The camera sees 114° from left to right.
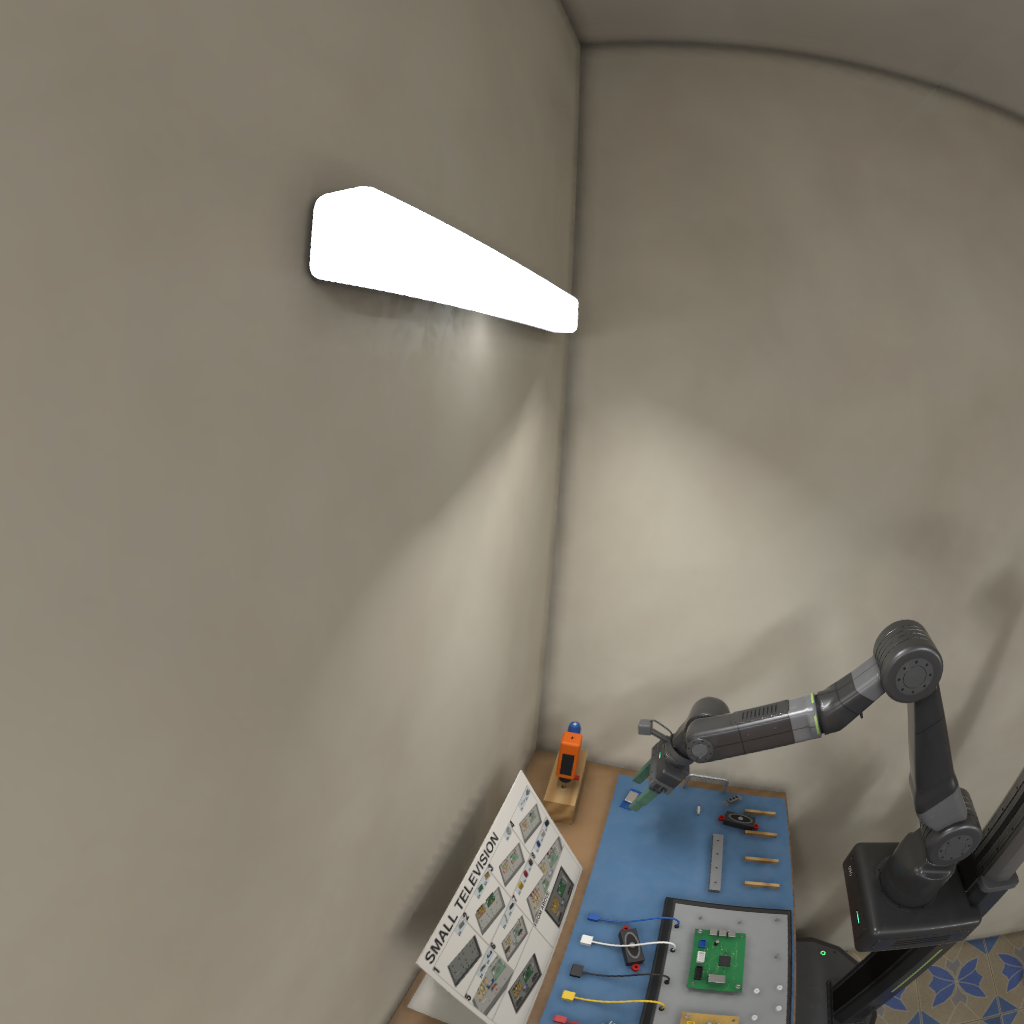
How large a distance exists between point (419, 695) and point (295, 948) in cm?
31.6

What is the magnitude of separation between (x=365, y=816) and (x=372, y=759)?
6.9 centimetres

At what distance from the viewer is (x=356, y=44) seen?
25.9cm

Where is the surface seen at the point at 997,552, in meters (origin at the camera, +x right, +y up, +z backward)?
(1.042, -0.087, -0.755)

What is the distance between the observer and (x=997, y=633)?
2.573 feet

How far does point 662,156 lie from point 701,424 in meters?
0.542

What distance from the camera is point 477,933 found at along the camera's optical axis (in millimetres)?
579

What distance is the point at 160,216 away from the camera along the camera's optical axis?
0.181 metres

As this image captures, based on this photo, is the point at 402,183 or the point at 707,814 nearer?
the point at 402,183

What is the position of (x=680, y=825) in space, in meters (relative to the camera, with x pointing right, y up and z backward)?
(0.383, -0.712, -0.979)

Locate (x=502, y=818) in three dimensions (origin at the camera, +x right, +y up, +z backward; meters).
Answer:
(-0.016, -0.507, -0.749)

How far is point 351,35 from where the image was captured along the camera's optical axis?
0.821ft

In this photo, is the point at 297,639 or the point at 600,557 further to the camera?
the point at 600,557

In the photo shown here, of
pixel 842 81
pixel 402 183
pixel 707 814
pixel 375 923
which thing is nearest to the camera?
pixel 402 183

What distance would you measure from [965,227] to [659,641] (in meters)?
1.116

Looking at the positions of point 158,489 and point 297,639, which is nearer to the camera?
point 158,489

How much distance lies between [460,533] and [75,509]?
452mm

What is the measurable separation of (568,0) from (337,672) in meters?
1.129

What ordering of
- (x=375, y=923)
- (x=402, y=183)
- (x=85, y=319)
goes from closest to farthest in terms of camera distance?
(x=85, y=319), (x=402, y=183), (x=375, y=923)

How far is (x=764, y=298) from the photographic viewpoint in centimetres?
82.5

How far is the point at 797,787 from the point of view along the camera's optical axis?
104.5 cm

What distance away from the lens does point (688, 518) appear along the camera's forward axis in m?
0.985

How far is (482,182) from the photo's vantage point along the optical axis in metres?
0.502
